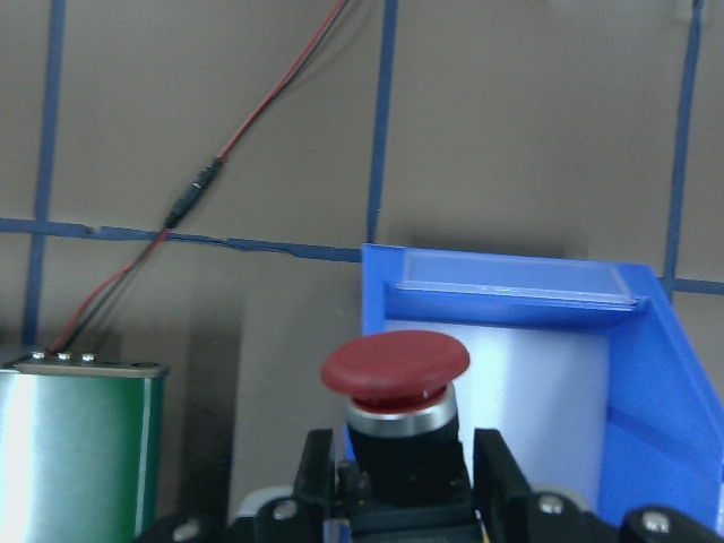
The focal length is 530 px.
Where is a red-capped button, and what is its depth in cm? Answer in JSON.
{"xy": [401, 368], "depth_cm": 13.8}
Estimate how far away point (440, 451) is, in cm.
13.9
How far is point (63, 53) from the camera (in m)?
0.375
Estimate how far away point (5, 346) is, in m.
0.369
